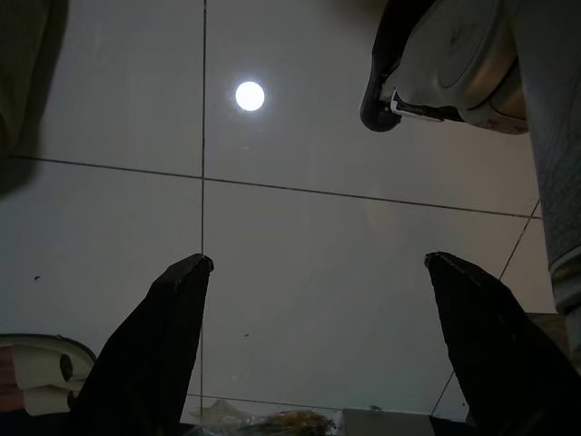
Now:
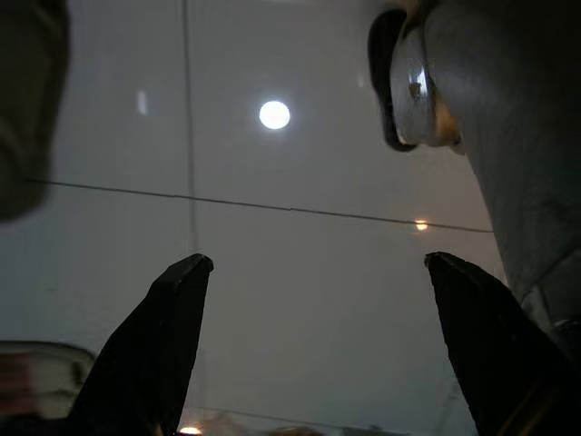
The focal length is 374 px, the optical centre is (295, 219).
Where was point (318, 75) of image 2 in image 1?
[346, 50]
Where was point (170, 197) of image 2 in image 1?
[177, 178]
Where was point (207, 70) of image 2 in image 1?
[225, 38]
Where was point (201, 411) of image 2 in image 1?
[199, 398]
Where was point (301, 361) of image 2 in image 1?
[306, 347]
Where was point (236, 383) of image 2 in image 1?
[238, 370]
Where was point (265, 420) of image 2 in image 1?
[265, 405]
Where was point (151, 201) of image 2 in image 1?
[155, 181]
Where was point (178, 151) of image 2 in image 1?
[188, 127]
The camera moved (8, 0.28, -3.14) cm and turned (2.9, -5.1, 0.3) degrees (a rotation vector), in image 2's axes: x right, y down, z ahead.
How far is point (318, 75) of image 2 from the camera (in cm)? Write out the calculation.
Match in image 1: (346, 50)
Lens distortion: small
Corrected for the turn = (346, 50) rotated by (-2.9, 5.1, -0.3) degrees = (378, 69)
Parallax in x = 378 - 318 = 60 px
Pixels from centre = 378 - 295 = 83 px
Depth = (focal length × move right - pixels from centre × move ahead) / parallax = (374 × 8 - 83 × (-3.14)) / 60 = (2992 - (-260.62)) / 60 = 3252.62 / 60 = 54.2 cm
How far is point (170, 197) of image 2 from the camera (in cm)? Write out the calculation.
Match in image 1: (177, 178)
Lens distortion: small
Corrected for the turn = (177, 178) rotated by (-2.9, 5.1, -0.3) degrees = (213, 198)
Parallax in x = 213 - 170 = 43 px
Pixels from centre = 213 - 295 = -82 px
Depth = (focal length × move right - pixels from centre × move ahead) / parallax = (374 × 8 - (-82) × (-3.14)) / 43 = (2992 - 257.48) / 43 = 2734.52 / 43 = 63.6 cm
